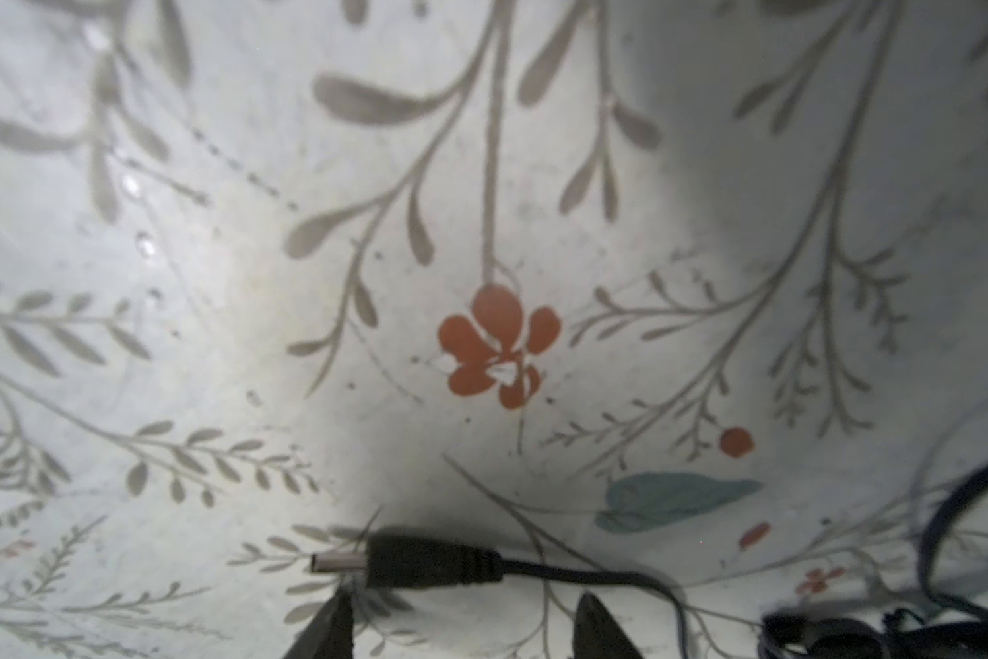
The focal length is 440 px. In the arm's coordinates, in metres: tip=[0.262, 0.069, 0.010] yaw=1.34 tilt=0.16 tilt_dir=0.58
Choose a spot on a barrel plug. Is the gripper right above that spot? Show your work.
Barrel plug: pixel (402, 564)
Where the gripper would land: (457, 597)
Offset right in the picture ≈ -0.010 m
Offset up in the picture ≈ 0.018 m
Picture right, in the arm's axes = (cos(yaw), sin(yaw)) = (cos(1.34), sin(1.34)) = (0.229, 0.973)
Picture up, in the arm's axes = (-sin(yaw), cos(yaw)) = (-0.973, 0.229)
Move = offset right × picture right + offset up × picture up = -0.010 × (0.229, 0.973) + 0.018 × (-0.973, 0.229) = (-0.020, -0.006) m
Goal = tip + move = (0.262, 0.069) + (-0.020, -0.006) = (0.242, 0.063) m
Distance to move = √((-0.020)² + (-0.006)²) = 0.021 m
Lined up (within 0.02 m)? 0.021 ≥ 0.02, so no
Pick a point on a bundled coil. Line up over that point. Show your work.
Bundled coil: pixel (964, 654)
Where the gripper would land: (457, 597)
Offset right in the picture ≈ 0.121 m
Offset up in the picture ≈ -0.018 m
Picture right, in the arm's axes = (cos(yaw), sin(yaw)) = (cos(1.34), sin(1.34)) = (0.229, 0.973)
Picture up, in the arm's axes = (-sin(yaw), cos(yaw)) = (-0.973, 0.229)
Move = offset right × picture right + offset up × picture up = 0.121 × (0.229, 0.973) + (-0.018) × (-0.973, 0.229) = (0.045, 0.114) m
Goal = tip + move = (0.262, 0.069) + (0.045, 0.114) = (0.307, 0.183) m
Distance to move = √(0.045² + 0.114²) = 0.123 m
Lined up before moving (within 0.02 m)? 0.123 ≥ 0.02, so no
